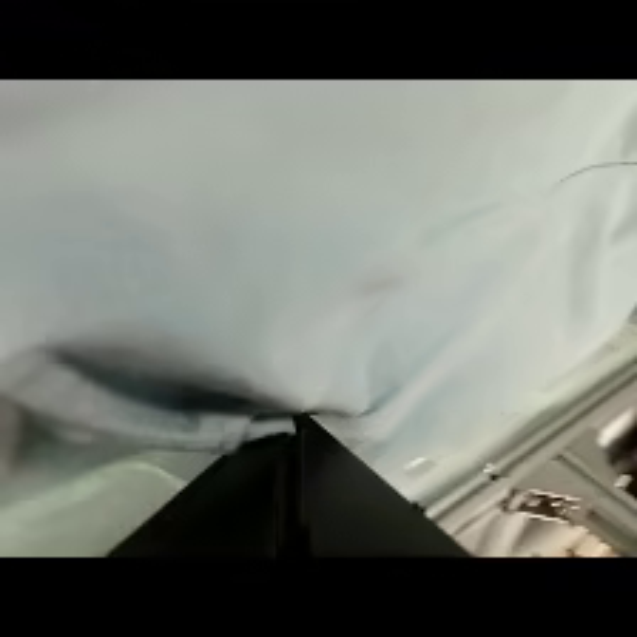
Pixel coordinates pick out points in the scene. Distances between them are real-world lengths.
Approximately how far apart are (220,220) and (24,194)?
32mm

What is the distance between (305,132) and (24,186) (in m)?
0.045

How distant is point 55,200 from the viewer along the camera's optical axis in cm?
9.1

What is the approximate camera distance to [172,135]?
3.78 inches

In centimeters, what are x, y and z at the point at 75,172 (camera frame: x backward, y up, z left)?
(-9.0, 2.1, 2.9)

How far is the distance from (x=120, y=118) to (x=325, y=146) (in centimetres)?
3.8

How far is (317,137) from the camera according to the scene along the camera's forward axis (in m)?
0.113

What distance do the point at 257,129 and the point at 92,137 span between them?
2.6cm

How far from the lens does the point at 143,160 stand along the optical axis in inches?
3.77

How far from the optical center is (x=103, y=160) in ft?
0.302

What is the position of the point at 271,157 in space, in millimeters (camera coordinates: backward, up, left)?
(-110, 28, 4)

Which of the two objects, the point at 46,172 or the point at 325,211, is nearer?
the point at 46,172

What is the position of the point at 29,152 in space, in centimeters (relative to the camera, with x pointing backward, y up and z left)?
(-8.6, 2.2, 3.3)

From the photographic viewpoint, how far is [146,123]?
0.304ft

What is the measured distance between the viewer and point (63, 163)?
8.9 cm

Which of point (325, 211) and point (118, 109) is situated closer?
point (118, 109)

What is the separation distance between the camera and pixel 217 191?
107mm

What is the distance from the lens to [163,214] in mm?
103

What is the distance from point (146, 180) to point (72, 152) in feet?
0.039

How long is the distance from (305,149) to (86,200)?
3.8 cm

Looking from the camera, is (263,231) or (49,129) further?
(263,231)
